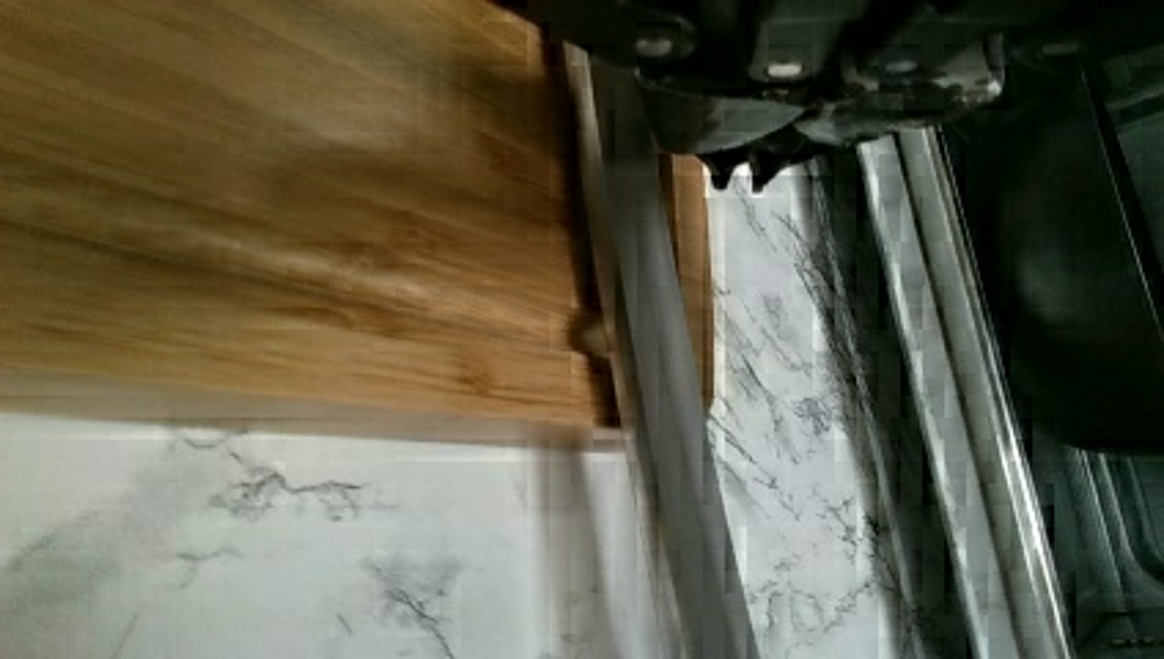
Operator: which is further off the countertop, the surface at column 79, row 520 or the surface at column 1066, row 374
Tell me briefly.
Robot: The surface at column 1066, row 374 is higher.
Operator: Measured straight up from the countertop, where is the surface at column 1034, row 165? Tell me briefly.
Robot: Its height is 0.076 m.
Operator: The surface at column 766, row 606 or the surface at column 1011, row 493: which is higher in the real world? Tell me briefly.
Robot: It's the surface at column 1011, row 493.
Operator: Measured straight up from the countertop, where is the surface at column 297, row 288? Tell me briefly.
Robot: It's 0.019 m up.
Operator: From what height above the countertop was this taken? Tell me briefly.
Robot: It's 0.117 m up.
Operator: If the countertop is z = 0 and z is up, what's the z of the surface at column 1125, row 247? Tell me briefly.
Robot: Its height is 0.097 m.
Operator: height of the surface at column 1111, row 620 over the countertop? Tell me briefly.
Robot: It's 0.037 m up.
